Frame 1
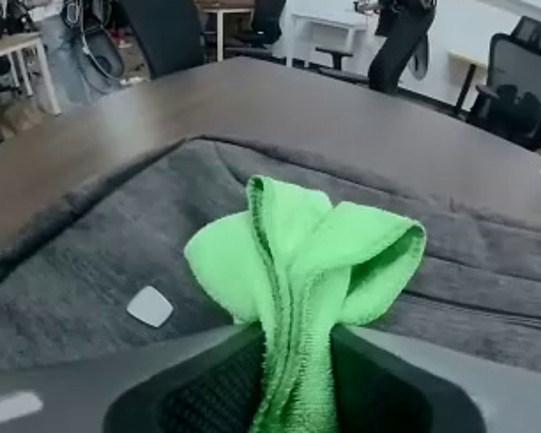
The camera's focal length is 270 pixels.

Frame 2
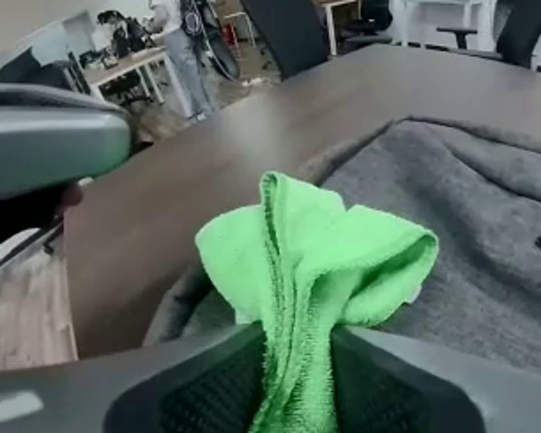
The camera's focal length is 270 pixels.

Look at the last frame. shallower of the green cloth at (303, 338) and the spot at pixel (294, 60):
green cloth at (303, 338)
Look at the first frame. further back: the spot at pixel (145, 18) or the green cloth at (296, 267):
spot at pixel (145, 18)
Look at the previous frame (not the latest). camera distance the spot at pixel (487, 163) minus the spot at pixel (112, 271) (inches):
7.5
